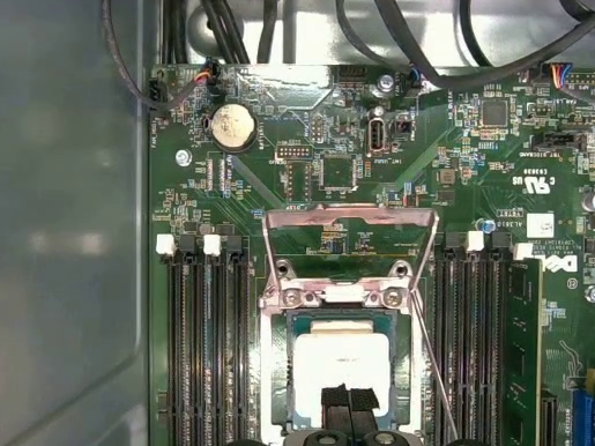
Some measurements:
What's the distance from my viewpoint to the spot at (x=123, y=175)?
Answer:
7.8 inches.
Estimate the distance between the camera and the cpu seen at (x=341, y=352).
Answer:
8.2 inches.
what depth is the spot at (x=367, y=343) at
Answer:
8.2 inches.
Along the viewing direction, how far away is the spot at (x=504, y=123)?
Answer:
8.4 inches.
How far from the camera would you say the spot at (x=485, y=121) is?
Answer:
8.4 inches.
